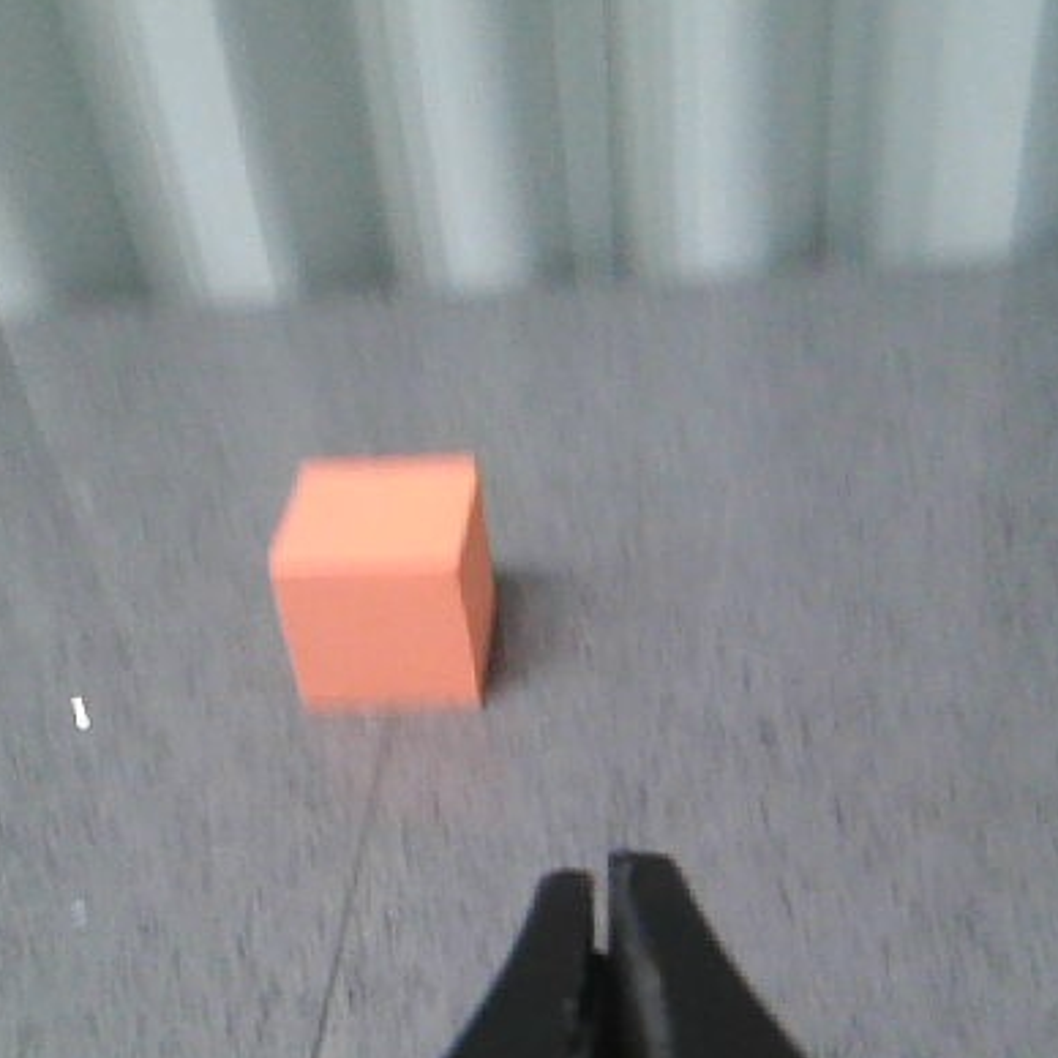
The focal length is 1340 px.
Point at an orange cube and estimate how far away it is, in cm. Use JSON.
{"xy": [380, 560], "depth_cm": 42.1}
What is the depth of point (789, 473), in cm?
55.1
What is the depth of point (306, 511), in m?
0.447
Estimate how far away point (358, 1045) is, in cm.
35.1
